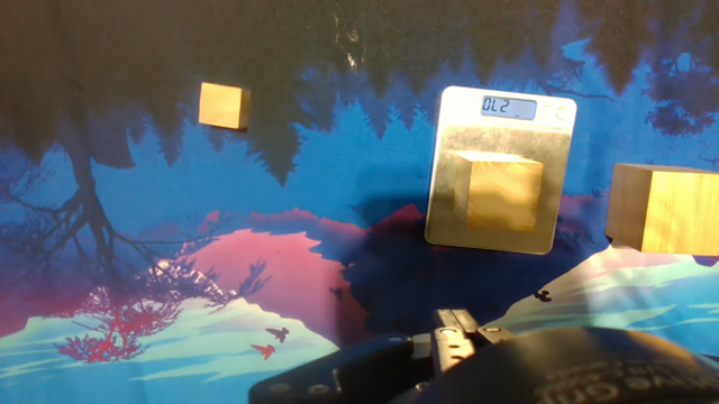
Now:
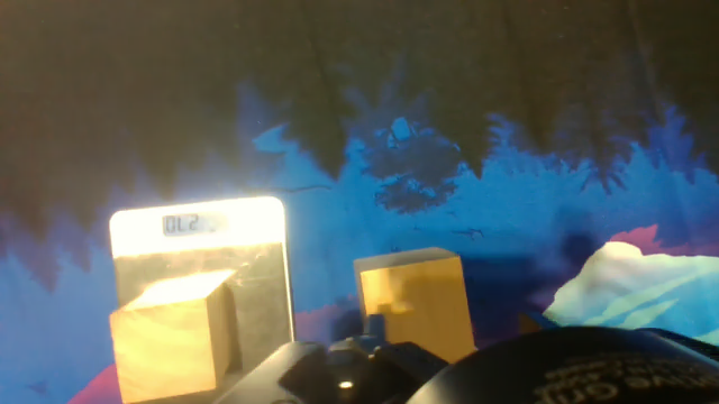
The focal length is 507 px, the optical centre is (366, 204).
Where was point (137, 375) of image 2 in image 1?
[480, 209]
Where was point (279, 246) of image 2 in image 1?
[568, 138]
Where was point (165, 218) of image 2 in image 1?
[485, 98]
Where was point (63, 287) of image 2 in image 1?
[390, 137]
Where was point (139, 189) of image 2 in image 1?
[464, 70]
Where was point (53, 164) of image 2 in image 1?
[403, 36]
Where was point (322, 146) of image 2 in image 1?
[616, 63]
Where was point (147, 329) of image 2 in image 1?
[496, 177]
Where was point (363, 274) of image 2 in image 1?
[655, 173]
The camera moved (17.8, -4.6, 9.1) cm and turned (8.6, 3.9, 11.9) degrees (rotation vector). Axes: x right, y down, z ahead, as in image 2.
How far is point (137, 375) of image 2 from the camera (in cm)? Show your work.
In image 1: (480, 209)
Lens distortion: small
Corrected for the turn = (480, 209) rotated by (-8.6, -3.9, -11.9) degrees = (452, 265)
Shift in x = 452 − 137 = 315 px
Pixels from centre = 452 − 366 = 86 px
Depth = (focal length × move right − pixels from centre × move ahead) ÷ shift = (507 × 17.8 − 86 × 9.1) ÷ 315 = (9024.6 − 782.6) ÷ 315 = 8242 ÷ 315 = 26.2 cm
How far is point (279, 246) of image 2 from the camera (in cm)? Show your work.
In image 1: (568, 138)
Lens distortion: small
Corrected for the turn = (568, 138) rotated by (-8.6, -3.9, -11.9) degrees = (517, 179)
Shift in x = 517 − 279 = 238 px
Pixels from centre = 517 − 366 = 151 px
Depth = (focal length × move right − pixels from centre × move ahead) ÷ shift = (507 × 17.8 − 151 × 9.1) ÷ 238 = (9024.6 − 1374.1) ÷ 238 = 7650.5 ÷ 238 = 32.1 cm
